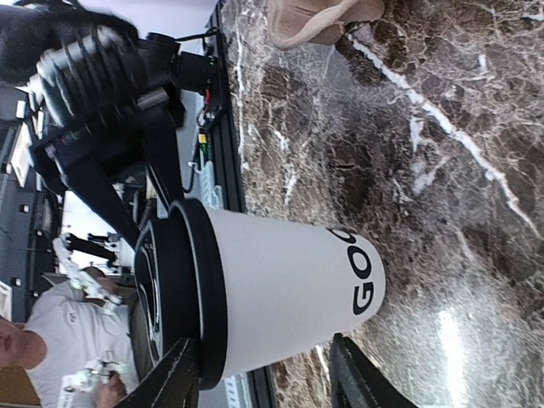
<question>How far does the spot at pixel (x=308, y=331) lie from the point of view of this shot (centimeters)? Reply in plain English.</question>
<answer>Roughly 12.1 cm.</answer>
<question>Please give distance of the spot at pixel (x=284, y=272) from the spot at pixel (x=236, y=275). (in centimeters) Reply in plain English.</question>
<answer>Somewhere around 2.2 cm.</answer>
<question>the depth at the spot at pixel (x=236, y=275) (centimeters)? Reply in plain English.</question>
<answer>Maybe 10.6 cm.</answer>
<question>Please report the distance between the lens and the spot at pixel (x=284, y=272). (in centimeters) Reply in plain English.</question>
<answer>The camera is 11.7 cm from the spot at pixel (x=284, y=272).</answer>
<question>Is the spot at pixel (x=191, y=145) farther from the camera than the spot at pixel (x=53, y=219)?</question>
<answer>No</answer>
<question>How far does the spot at pixel (x=36, y=216) lie from the point of view of this shot (centimeters)? Reply in plain English.</question>
<answer>Maybe 351.6 cm.</answer>
<question>Can you measure the spot at pixel (x=53, y=219) to the spot at pixel (x=308, y=331) (centimeters)? Reply in plain English.</question>
<answer>Estimated: 445.5 cm.</answer>
<question>how far away is the spot at pixel (x=365, y=31) from the camera in this shot
(in centimeters) Reply in plain English.</question>
<answer>About 17.6 cm.</answer>
